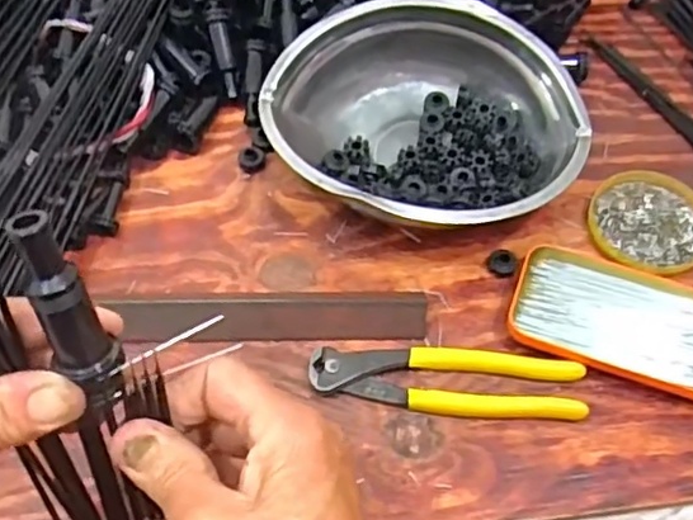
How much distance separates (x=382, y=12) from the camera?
0.544 m

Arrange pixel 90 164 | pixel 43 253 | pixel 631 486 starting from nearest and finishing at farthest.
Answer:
1. pixel 43 253
2. pixel 631 486
3. pixel 90 164

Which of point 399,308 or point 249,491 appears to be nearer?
point 249,491

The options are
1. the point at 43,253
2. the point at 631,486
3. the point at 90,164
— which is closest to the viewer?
the point at 43,253

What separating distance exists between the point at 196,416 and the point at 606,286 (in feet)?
1.030

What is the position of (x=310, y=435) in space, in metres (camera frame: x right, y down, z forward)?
(-0.013, 0.063, 0.260)

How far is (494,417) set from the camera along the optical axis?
0.438m

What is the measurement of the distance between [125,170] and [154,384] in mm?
294

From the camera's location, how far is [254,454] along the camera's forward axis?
0.259 meters

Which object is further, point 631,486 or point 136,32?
point 136,32

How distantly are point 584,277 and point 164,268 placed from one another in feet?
0.938

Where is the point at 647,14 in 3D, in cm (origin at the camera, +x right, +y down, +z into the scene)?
(27.1, -22.1, 65.6)

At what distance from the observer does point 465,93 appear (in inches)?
22.12

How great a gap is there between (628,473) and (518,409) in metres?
0.073

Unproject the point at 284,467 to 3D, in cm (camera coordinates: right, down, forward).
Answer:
(-2.1, 7.2, 25.3)

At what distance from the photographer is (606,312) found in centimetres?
47.6

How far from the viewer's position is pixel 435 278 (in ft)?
1.624

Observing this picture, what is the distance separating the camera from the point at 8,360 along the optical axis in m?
0.260

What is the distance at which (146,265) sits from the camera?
1.656ft

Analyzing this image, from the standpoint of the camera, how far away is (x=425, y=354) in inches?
17.75

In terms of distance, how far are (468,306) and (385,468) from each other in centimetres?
12.4

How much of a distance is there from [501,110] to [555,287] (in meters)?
0.149

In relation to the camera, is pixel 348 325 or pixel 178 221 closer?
pixel 348 325
